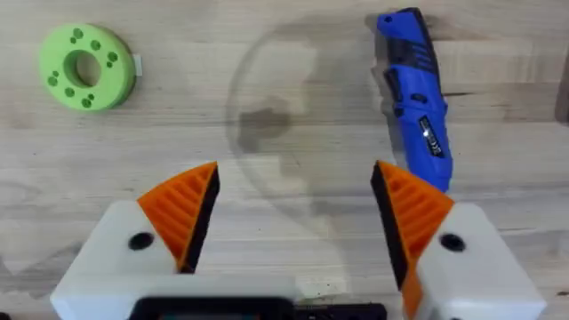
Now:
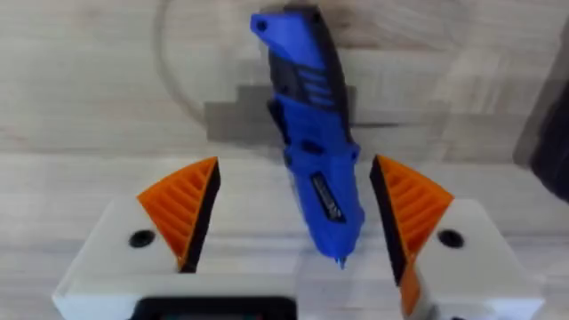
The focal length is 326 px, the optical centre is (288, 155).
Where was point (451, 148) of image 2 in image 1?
[507, 110]
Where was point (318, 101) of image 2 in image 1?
[423, 65]
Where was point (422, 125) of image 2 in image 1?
[485, 93]
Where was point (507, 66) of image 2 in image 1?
[538, 48]
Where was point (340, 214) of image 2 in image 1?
[440, 150]
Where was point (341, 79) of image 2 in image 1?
[434, 54]
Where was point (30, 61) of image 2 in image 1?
[225, 56]
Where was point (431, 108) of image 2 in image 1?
[490, 79]
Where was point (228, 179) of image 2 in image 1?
[345, 141]
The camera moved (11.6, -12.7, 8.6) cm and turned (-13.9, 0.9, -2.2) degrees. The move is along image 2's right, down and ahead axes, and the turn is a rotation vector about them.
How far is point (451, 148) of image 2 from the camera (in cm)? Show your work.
Same point in image 1: (507, 110)
Lens distortion: small
Corrected for the turn = (507, 110) rotated by (13.9, -0.9, 2.2) degrees = (516, 35)
Parallax in y = 35 − 148 = -113 px
Pixels from centre = 35 − 155 = -120 px
Depth = (focal length × move down − pixels from centre × move ahead) ÷ parallax = (326 × (-12.7) − (-120) × 8.6) ÷ (-113) = (-4140.2 − (-1032)) ÷ (-113) = -3108.2 ÷ (-113) = 27.5 cm
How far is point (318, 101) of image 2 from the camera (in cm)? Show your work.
Same point in image 1: (423, 65)
Lens distortion: small
Corrected for the turn = (423, 65) rotated by (13.9, -0.9, 2.2) degrees = (436, -21)
Parallax in y = -21 − 101 = -122 px
Pixels from centre = -21 − 155 = -176 px
Depth = (focal length × move down − pixels from centre × move ahead) ÷ parallax = (326 × (-12.7) − (-176) × 8.6) ÷ (-122) = (-4140.2 − (-1513.6)) ÷ (-122) = -2626.6 ÷ (-122) = 21.5 cm
